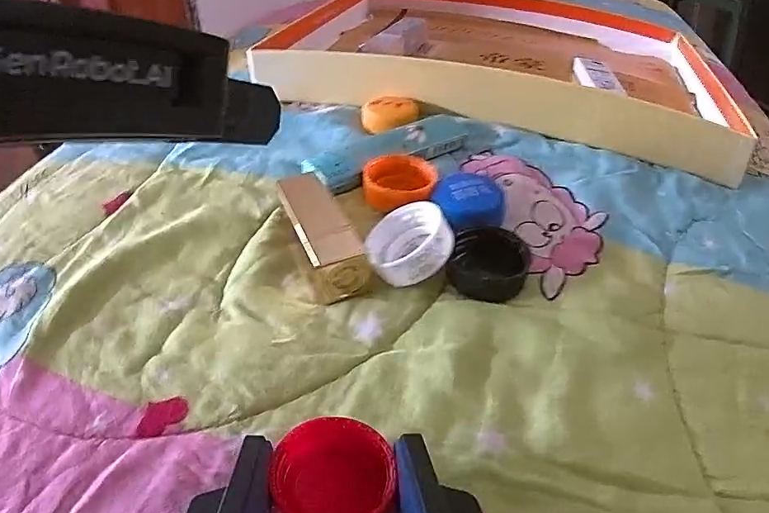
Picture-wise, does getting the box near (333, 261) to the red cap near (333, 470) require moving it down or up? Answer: down
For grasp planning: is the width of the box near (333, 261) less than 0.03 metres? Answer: yes
